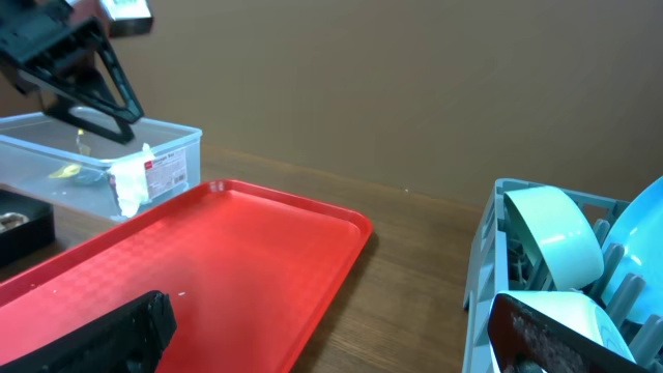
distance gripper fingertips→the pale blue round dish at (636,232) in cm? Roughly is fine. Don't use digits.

Forty-two centimetres

